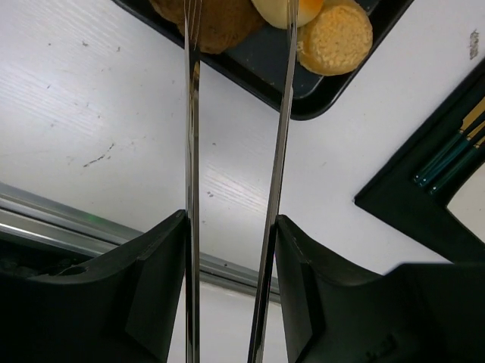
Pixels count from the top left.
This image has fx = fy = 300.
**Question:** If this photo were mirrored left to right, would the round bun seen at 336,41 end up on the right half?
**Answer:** No.

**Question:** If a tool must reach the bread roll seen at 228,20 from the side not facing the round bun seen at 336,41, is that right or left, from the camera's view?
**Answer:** Left.

